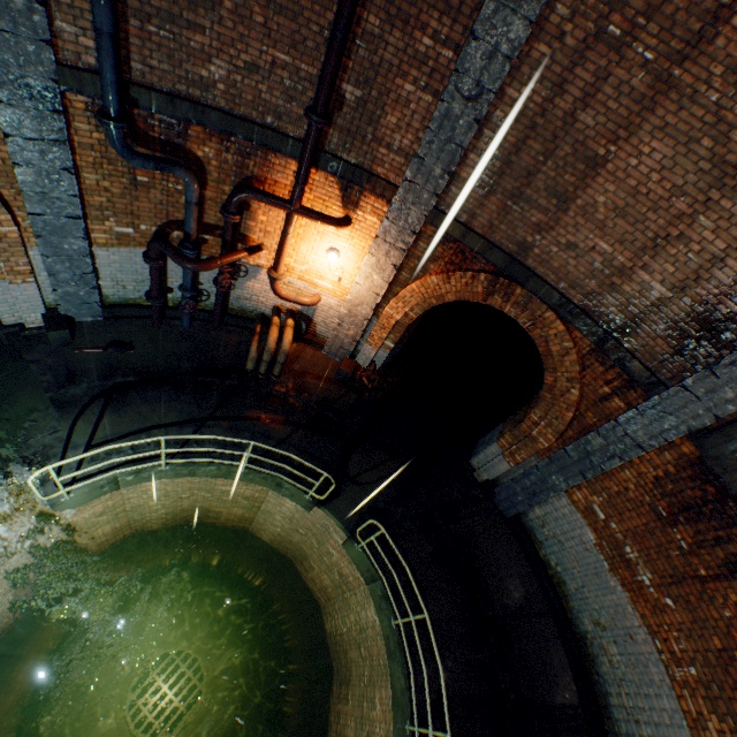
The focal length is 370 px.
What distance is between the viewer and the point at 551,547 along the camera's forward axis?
7844 mm

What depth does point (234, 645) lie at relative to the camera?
14.4 metres

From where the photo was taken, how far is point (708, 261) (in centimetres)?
505

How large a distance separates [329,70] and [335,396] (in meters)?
6.35

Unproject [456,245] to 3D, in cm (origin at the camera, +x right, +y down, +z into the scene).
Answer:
(163, -227, 682)

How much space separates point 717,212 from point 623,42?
2.45 metres

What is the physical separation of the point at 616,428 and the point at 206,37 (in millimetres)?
8479

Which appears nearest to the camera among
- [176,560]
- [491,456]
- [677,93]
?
[677,93]

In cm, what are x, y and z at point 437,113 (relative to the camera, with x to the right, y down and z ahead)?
(100, -374, 540)

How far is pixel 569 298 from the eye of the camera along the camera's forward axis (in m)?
6.35

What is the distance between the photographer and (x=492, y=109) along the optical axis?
537cm

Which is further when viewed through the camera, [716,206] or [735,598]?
[735,598]

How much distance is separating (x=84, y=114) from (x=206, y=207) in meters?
1.96

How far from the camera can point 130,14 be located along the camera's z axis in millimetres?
4496

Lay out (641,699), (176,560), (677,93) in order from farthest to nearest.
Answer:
(176,560), (641,699), (677,93)

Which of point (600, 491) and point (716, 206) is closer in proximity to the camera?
point (716, 206)

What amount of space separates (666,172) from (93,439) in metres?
9.97

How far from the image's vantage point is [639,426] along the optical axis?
19.8 feet

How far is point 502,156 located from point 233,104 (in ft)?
13.6

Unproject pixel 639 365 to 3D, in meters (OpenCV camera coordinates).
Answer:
(4.35, -0.05, 5.91)

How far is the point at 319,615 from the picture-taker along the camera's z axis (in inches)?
434

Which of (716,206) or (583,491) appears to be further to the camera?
(583,491)

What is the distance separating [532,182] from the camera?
5.76m
